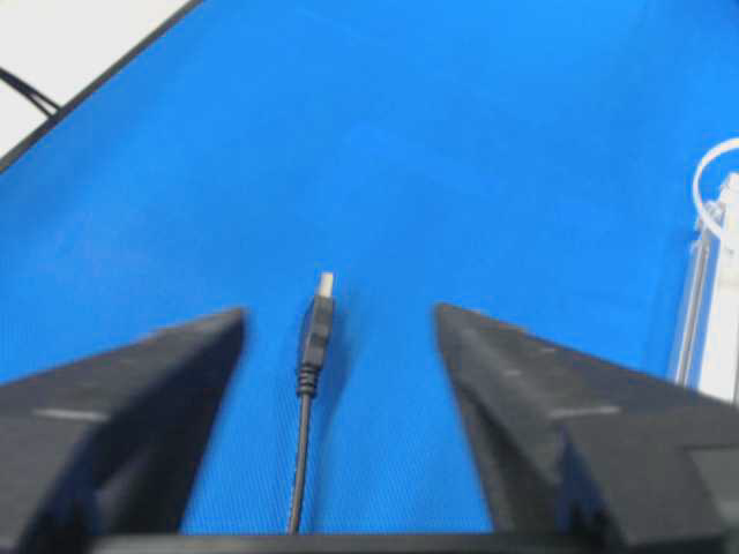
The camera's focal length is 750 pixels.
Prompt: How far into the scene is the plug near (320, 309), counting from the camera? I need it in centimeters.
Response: approx. 25.7 centimeters

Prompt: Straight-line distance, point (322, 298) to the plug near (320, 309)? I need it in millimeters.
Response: approx. 7 millimeters

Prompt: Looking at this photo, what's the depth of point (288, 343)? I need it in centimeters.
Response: approx. 26.6 centimeters

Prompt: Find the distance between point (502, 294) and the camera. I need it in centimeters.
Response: approx. 29.3 centimeters

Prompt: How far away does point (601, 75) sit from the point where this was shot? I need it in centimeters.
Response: approx. 39.1 centimeters

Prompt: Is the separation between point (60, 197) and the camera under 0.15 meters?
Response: nope

